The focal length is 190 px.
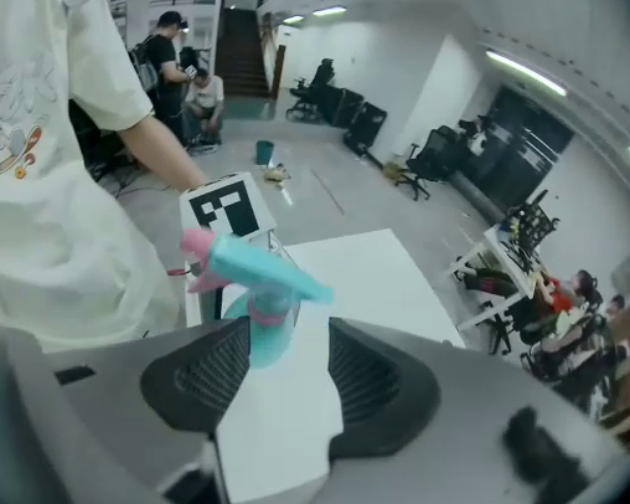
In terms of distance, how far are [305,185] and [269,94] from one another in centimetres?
376.4

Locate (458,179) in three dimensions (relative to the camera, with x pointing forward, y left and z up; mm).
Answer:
(3735, -3428, 1590)

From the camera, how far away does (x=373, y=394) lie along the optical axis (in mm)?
77

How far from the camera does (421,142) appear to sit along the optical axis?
9.855 ft

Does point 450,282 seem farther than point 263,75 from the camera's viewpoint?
No

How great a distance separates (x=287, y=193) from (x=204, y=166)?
1147 mm

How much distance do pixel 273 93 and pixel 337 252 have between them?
5.329 meters

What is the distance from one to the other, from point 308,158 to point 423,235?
6.767 feet

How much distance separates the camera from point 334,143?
3.481 metres

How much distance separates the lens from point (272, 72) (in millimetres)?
3408

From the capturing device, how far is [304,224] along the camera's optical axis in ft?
6.238

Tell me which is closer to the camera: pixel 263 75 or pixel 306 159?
pixel 306 159

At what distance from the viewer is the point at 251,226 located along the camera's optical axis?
16.7cm

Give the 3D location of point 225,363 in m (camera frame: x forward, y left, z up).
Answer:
(0.086, 0.045, -0.060)

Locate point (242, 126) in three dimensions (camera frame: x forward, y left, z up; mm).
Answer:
(2625, 1208, 2164)

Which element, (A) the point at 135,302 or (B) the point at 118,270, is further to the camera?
(A) the point at 135,302

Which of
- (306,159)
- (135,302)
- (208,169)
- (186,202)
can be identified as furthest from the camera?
(306,159)

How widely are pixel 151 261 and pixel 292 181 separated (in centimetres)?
215.7

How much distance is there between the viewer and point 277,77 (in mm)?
3541

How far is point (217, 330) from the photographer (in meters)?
0.086

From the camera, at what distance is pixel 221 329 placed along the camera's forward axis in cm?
8.9

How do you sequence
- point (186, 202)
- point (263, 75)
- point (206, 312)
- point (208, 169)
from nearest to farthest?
point (186, 202)
point (206, 312)
point (208, 169)
point (263, 75)

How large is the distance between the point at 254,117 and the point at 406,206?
10.100 ft
